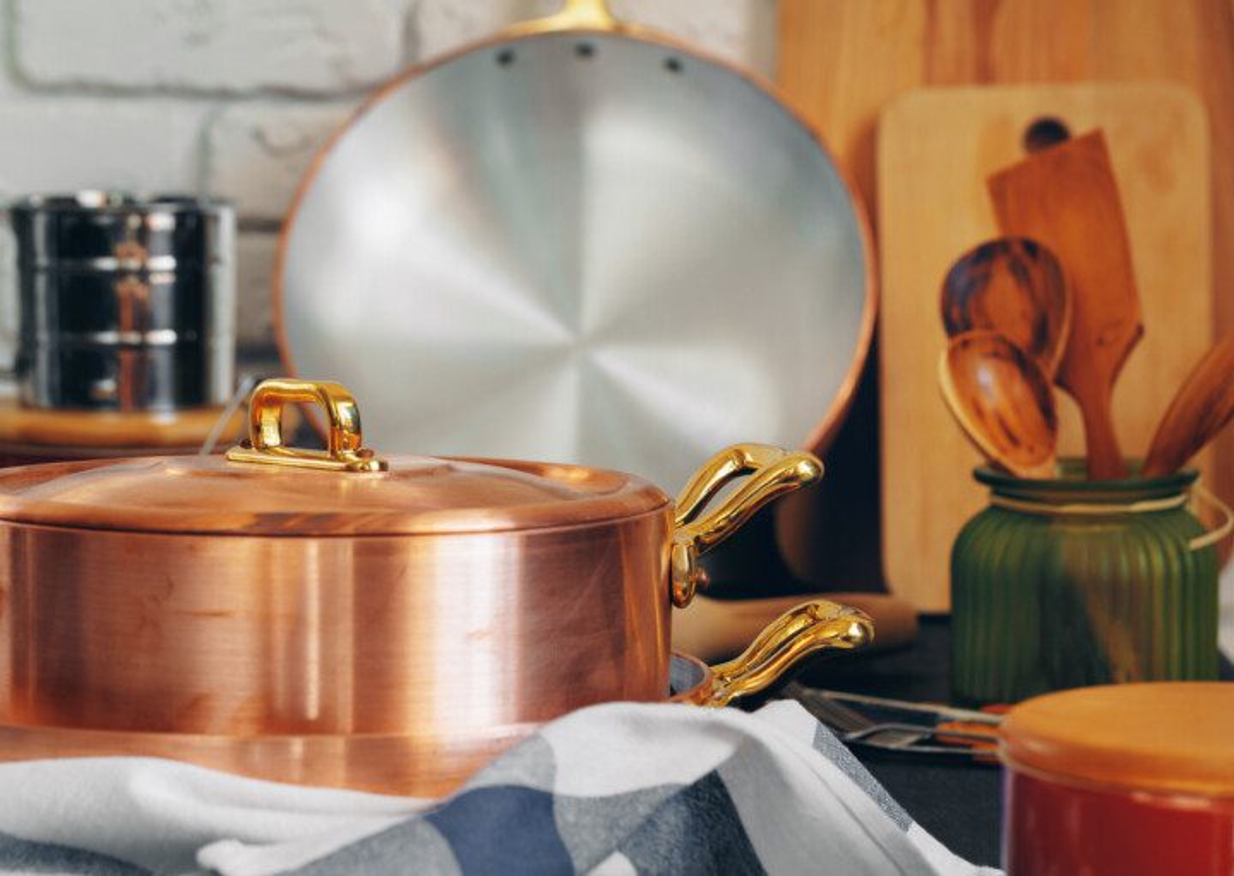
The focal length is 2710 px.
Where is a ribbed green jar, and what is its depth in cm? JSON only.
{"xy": [1082, 585], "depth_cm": 121.3}
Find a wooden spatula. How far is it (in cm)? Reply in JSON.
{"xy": [1090, 268], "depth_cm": 127.6}
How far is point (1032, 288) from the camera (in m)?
1.26
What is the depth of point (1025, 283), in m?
1.26
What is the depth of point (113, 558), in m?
0.93
